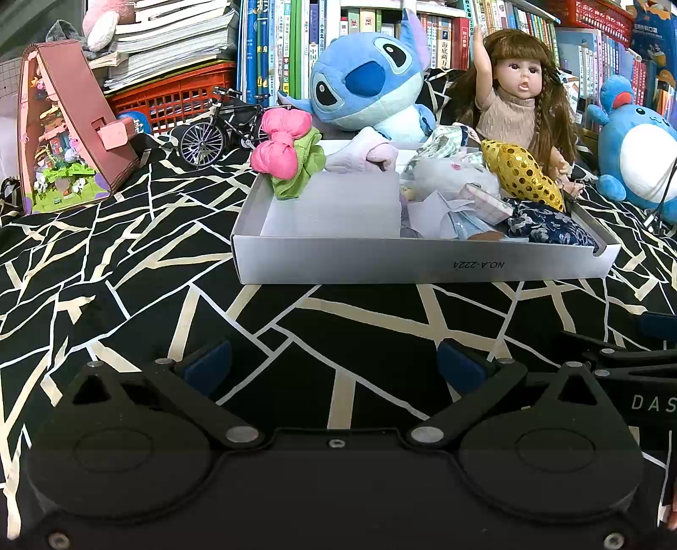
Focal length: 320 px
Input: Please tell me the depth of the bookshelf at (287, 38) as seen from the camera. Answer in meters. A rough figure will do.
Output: 0.37 meters
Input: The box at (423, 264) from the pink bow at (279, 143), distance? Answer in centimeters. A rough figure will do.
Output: 15 centimeters
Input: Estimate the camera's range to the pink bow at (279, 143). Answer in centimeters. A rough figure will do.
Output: 25 centimeters
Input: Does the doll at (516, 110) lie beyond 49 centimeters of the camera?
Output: no
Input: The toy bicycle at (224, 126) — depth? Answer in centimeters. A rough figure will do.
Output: 39 centimeters
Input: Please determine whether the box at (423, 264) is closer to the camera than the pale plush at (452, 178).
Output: yes
